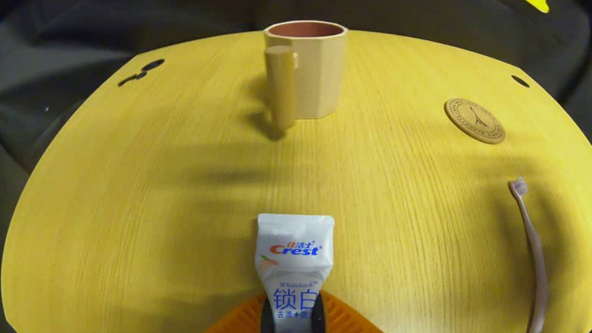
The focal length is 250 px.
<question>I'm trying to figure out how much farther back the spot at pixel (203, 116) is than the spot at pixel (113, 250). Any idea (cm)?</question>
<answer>~10.6cm</answer>
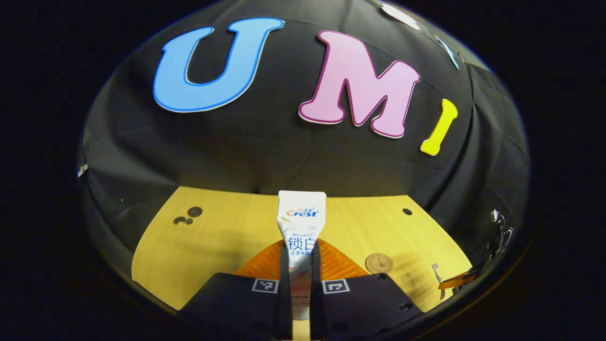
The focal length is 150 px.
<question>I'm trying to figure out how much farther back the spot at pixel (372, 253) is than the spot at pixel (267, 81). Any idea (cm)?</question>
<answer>~7.7cm</answer>
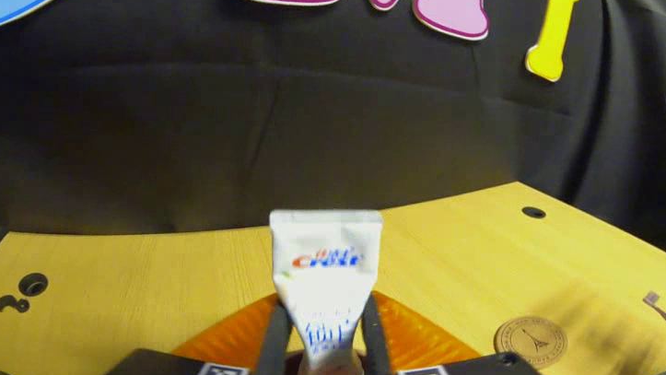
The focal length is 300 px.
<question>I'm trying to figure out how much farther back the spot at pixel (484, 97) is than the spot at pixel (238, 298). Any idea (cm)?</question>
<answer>~10.7cm</answer>
